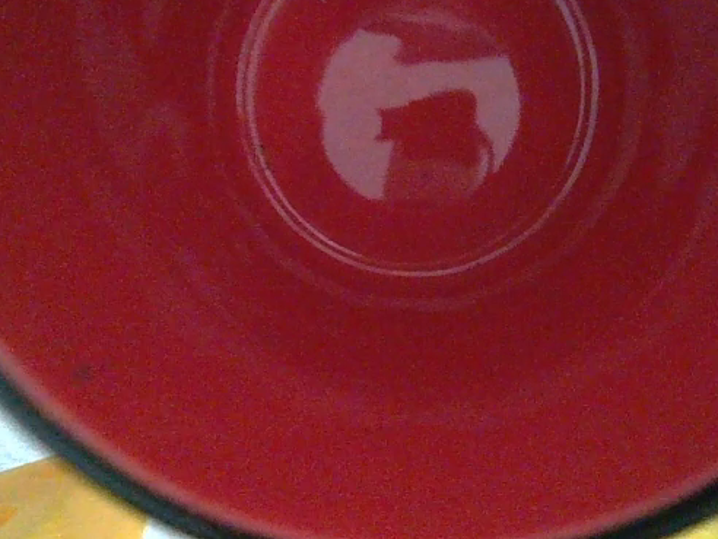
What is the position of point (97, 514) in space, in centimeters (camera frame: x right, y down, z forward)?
(-3.6, 3.4, 8.0)

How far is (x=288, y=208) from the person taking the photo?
0.428 ft

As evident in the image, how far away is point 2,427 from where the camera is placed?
0.521 ft

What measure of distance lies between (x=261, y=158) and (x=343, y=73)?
0.086 feet

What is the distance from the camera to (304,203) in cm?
13.1

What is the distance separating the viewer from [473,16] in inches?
4.77

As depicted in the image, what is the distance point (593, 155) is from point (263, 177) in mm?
71

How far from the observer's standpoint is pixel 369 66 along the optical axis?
125 millimetres

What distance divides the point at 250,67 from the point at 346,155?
0.093 feet

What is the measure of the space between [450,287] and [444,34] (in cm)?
5.5

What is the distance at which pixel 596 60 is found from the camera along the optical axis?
0.117m

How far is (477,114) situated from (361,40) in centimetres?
3.0

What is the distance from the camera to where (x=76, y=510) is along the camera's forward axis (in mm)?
75

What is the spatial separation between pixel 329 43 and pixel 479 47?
33mm

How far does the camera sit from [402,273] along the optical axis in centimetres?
13.1

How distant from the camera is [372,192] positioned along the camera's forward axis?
130 millimetres

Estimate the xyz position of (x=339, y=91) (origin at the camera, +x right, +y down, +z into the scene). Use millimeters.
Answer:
(-4, -40, 127)

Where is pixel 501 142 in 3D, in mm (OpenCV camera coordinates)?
(32, -28, 126)
